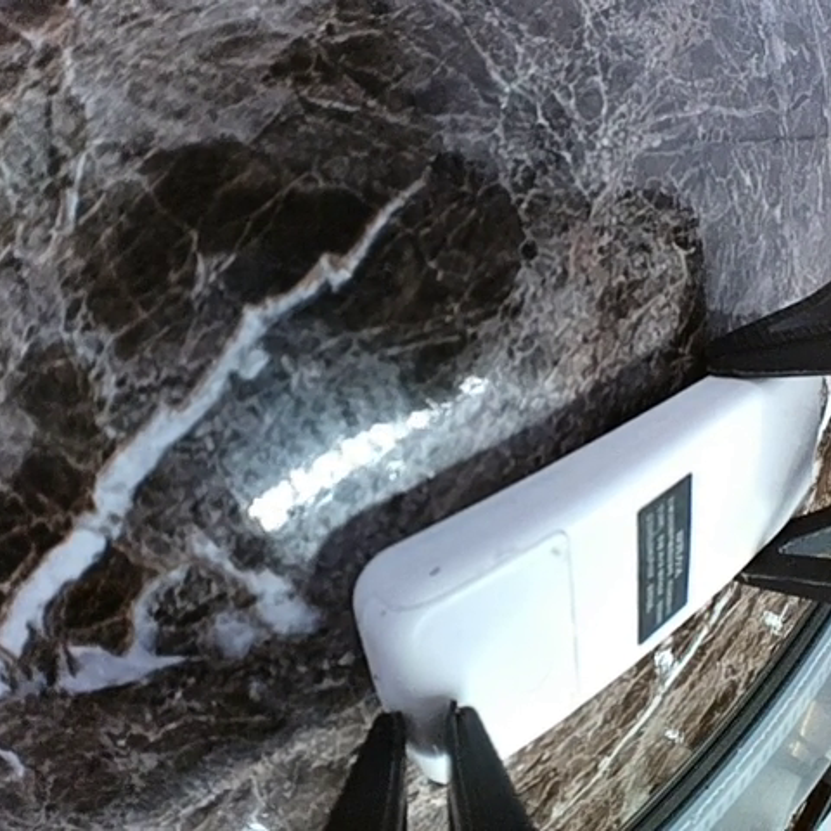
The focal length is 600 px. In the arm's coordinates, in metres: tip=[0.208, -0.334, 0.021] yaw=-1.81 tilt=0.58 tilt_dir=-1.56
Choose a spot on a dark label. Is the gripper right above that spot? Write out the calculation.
Dark label: pixel (665, 518)
Where the gripper would land: (395, 696)
Gap right in the image ≈ 0.049 m
Gap up in the image ≈ 0.030 m
Image right, in the arm's axes = (cos(yaw), sin(yaw)) = (cos(-1.81), sin(-1.81)) = (-0.237, -0.972)
Image up, in the arm's axes = (-sin(yaw), cos(yaw)) = (0.972, -0.237)
Move = gap right × image right + gap up × image up = 0.049 × (-0.237, -0.972) + 0.030 × (0.972, -0.237) = (0.018, -0.055) m
Target = tip + move = (0.208, -0.334) + (0.018, -0.055) = (0.226, -0.389) m
Length of the move = √(0.018² + (-0.055)²) = 0.058 m
Lined up (within 0.02 m)? 0.058 ≥ 0.02, so no
